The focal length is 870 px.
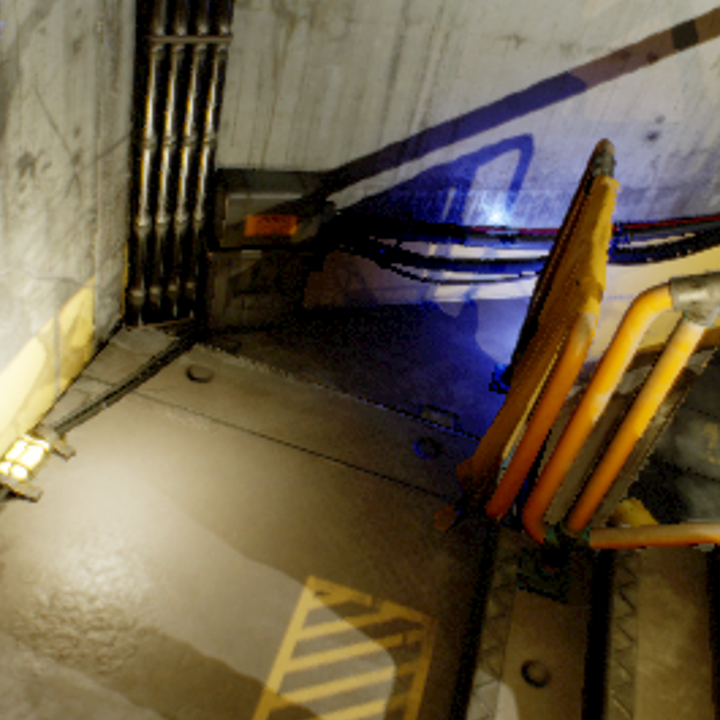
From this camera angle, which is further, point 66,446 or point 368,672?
point 66,446

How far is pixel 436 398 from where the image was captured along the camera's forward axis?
432 cm

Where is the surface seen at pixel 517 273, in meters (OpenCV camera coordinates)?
(0.92, -0.50, 4.83)

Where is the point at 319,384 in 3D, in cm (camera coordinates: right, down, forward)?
(-16, 11, 424)

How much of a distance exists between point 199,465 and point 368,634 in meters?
1.00

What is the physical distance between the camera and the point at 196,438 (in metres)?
3.85

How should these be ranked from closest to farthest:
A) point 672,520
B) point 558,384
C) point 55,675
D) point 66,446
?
point 558,384 < point 55,675 < point 66,446 < point 672,520

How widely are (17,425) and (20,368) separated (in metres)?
0.28

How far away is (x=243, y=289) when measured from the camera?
13.7ft

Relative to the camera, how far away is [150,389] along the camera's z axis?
4003 mm

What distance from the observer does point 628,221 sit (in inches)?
195

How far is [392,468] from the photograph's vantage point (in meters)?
3.94

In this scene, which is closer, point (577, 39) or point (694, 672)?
point (694, 672)

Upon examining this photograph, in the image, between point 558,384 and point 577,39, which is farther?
point 577,39

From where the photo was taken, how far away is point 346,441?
4000mm

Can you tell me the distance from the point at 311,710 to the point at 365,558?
0.66 m

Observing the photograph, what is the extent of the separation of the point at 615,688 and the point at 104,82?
273 centimetres

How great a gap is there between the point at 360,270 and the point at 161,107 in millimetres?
1399

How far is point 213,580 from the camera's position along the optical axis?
338cm

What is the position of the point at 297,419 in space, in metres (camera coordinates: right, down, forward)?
(-0.25, 0.26, 4.04)

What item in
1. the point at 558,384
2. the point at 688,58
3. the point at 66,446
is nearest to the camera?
the point at 558,384

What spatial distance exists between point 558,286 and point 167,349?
5.98 feet

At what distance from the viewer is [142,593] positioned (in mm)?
3297
